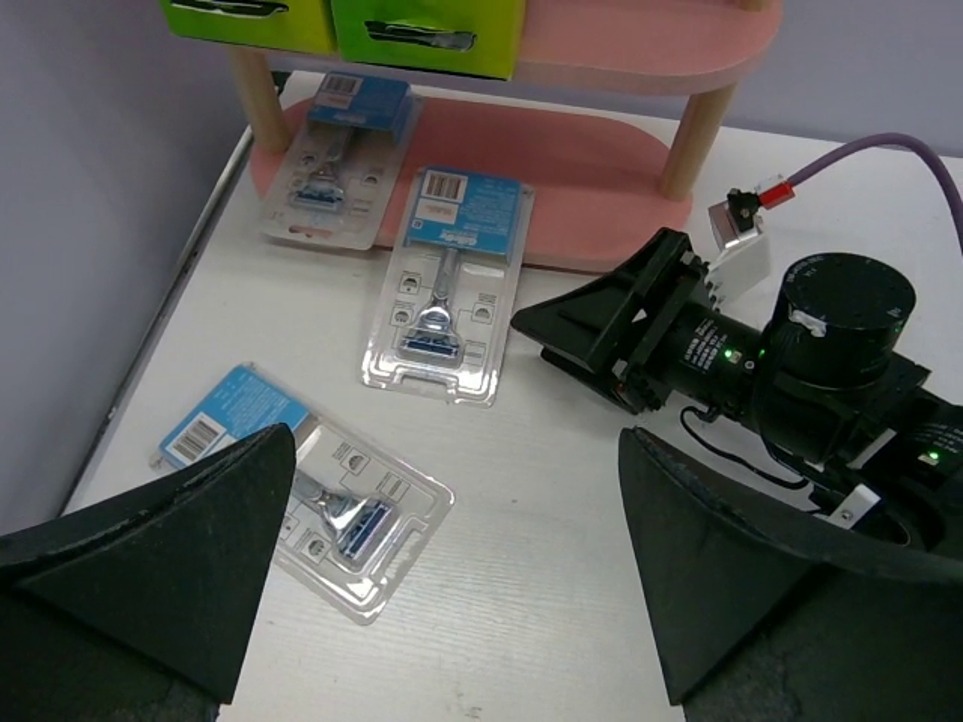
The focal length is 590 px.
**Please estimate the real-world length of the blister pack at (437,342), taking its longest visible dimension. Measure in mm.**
185

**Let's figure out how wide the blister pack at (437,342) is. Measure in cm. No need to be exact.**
10

